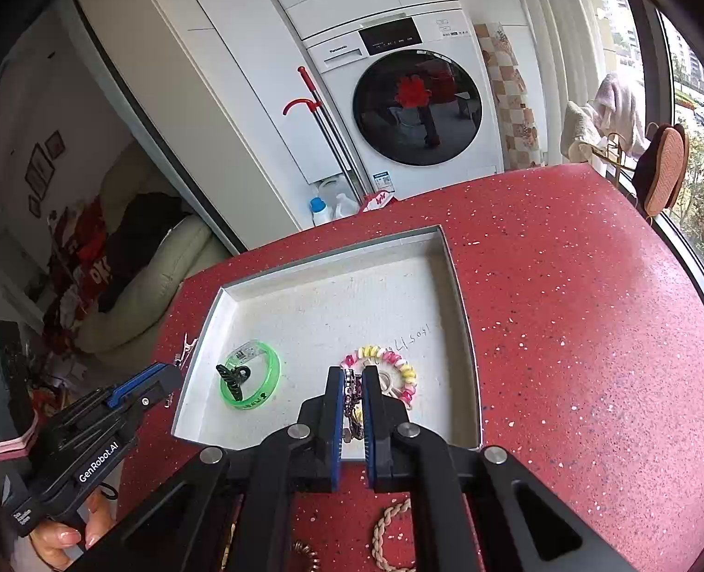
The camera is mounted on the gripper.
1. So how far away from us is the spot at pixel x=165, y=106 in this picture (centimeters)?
64.1
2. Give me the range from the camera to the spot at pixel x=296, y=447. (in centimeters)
6.7
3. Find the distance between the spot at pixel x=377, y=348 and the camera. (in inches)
9.3
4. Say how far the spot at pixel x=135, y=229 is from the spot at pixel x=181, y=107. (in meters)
0.637
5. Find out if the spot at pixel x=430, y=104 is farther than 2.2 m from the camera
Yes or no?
no
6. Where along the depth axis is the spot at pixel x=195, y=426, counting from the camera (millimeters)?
256
